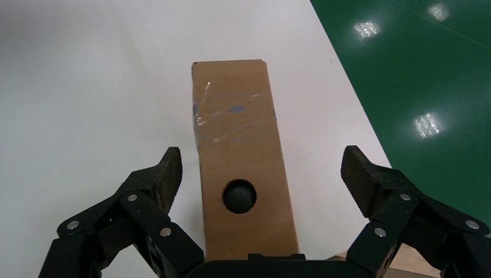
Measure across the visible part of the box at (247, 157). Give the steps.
True size ≈ 4.8 cm
Edge pixels: (199, 163), (282, 154)
Size in the image = √((282 − 199)² + (163 − 154)²) = 83 px
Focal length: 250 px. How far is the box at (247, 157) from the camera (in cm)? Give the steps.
Depth = focal length × true size ÷ size in the image = 250 × 4.8 ÷ 83 = 14.5 cm
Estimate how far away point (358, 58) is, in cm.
42.8
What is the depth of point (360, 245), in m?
0.076
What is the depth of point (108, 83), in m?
0.377
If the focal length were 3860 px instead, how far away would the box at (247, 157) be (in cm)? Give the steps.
Depth = focal length × true size ÷ size in the image = 3860 × 4.8 ÷ 83 = 223.2 cm
